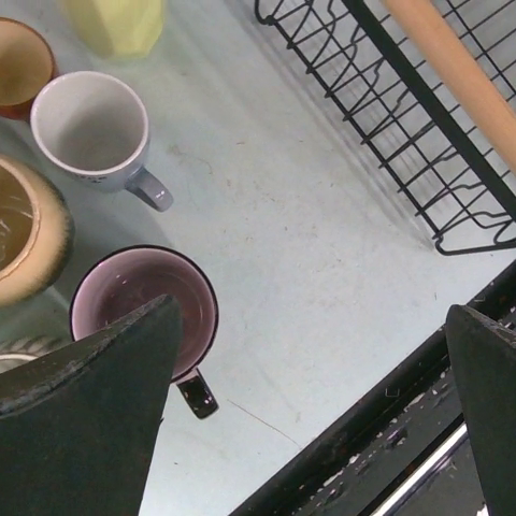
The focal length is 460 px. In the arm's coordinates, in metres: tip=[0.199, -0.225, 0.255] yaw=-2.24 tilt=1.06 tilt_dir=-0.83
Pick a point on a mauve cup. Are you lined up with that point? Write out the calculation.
Mauve cup: at (141, 273)
Spot straight below the gripper: (235, 325)
Offset right in the image: about -0.069 m
Offset up in the image: about 0.033 m
Image right, in the arm's axes = (cos(yaw), sin(yaw)) = (cos(-2.24), sin(-2.24)) = (-0.620, -0.784)
Image up, in the arm's axes = (-sin(yaw), cos(yaw)) = (0.784, -0.620)
Move = offset right * image right + offset up * image up = -0.069 * (-0.620, -0.784) + 0.033 * (0.784, -0.620) = (0.069, 0.034) m
New position = tip + move = (0.199, -0.225) + (0.069, 0.034) = (0.268, -0.191) m
Length of the move = sqrt(0.069^2 + 0.034^2) = 0.077 m
Lined up (within 0.02 m)? 0.077 >= 0.02, so no
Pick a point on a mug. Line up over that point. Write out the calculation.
Mug: at (90, 118)
Spot straight below the gripper: (235, 325)
Offset right in the image: about -0.112 m
Offset up in the image: about 0.148 m
Image right, in the arm's axes = (cos(yaw), sin(yaw)) = (cos(-2.24), sin(-2.24)) = (-0.620, -0.784)
Image up, in the arm's axes = (-sin(yaw), cos(yaw)) = (0.784, -0.620)
Move = offset right * image right + offset up * image up = -0.112 * (-0.620, -0.784) + 0.148 * (0.784, -0.620) = (0.185, -0.004) m
New position = tip + move = (0.199, -0.225) + (0.185, -0.004) = (0.384, -0.229) m
Length of the move = sqrt(0.185^2 + (-0.004)^2) = 0.185 m
Lined up to begin with (within 0.02 m)? 0.185 >= 0.02, so no
